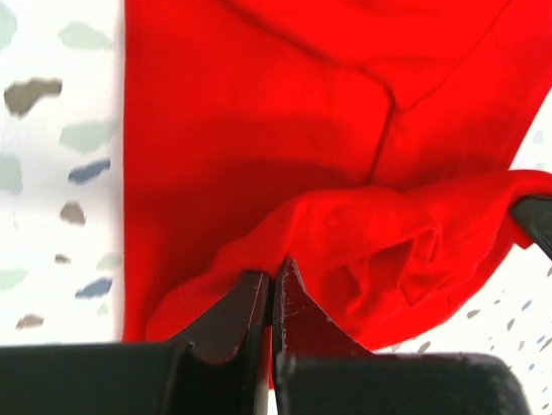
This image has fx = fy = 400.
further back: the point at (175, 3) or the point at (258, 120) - The point at (258, 120)
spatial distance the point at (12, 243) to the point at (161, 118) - 7.7 cm
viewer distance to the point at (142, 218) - 17.4 cm
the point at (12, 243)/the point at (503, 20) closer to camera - The point at (12, 243)
